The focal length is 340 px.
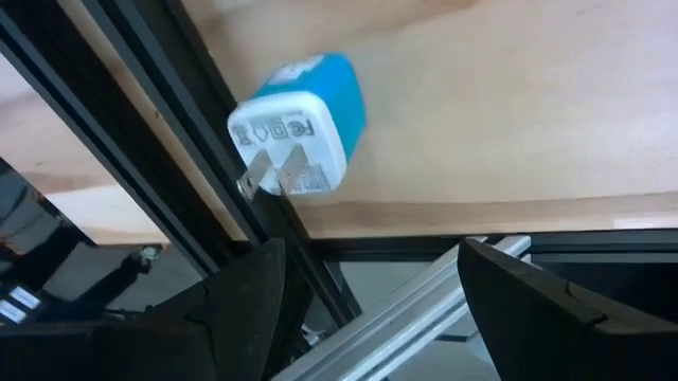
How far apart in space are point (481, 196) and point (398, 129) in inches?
3.02

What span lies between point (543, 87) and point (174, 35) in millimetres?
195

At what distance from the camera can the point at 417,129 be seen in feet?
0.68

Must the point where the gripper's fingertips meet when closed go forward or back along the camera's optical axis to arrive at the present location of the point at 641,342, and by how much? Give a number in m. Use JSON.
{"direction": "back", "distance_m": 0.061}

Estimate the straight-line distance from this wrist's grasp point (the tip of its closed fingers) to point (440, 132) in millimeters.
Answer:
120

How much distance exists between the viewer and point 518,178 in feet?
0.71

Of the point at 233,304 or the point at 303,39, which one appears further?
the point at 303,39

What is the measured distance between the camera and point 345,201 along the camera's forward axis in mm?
259

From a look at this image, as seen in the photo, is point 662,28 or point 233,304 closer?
point 233,304

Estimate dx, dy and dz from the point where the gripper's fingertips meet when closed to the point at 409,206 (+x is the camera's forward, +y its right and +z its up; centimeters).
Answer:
(14.0, 3.9, 1.0)

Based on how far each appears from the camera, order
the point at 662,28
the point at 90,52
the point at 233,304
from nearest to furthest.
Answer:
the point at 233,304 < the point at 662,28 < the point at 90,52

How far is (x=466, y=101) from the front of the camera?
0.19 m

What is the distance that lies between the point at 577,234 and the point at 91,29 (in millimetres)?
337

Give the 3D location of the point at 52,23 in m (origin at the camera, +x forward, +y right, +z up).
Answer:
(0.192, -0.164, 0.096)

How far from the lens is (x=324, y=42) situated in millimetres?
180

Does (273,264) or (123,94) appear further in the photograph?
(123,94)

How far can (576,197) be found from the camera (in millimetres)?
220

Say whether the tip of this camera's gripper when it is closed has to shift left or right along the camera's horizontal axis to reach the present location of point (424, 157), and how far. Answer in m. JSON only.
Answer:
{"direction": "right", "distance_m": 0.042}

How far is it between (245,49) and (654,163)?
0.24m

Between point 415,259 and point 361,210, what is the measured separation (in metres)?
0.07

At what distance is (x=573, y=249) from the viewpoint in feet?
0.83

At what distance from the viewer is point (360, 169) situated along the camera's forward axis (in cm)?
23.5

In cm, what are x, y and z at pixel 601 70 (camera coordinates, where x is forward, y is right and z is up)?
(16.5, 12.6, 6.0)

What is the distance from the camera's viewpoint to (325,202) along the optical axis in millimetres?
265

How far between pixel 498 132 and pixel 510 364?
0.15 meters

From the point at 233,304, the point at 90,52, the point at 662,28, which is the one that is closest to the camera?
the point at 233,304

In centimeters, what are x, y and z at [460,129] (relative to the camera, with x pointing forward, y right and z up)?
(20.1, 6.9, 3.8)
